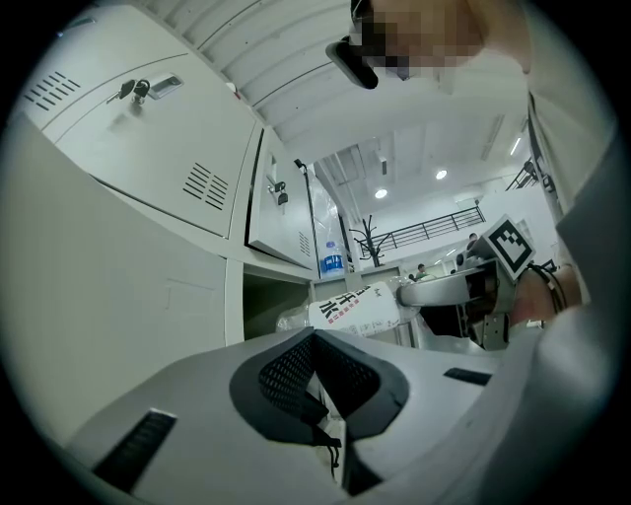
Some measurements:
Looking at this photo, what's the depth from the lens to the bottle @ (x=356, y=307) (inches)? About 6.5 inches.
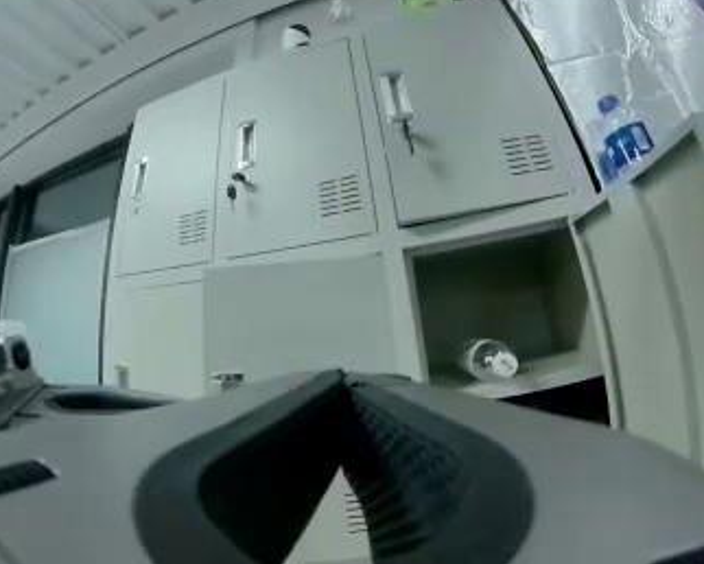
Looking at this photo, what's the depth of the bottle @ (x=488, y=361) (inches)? About 18.5 inches.
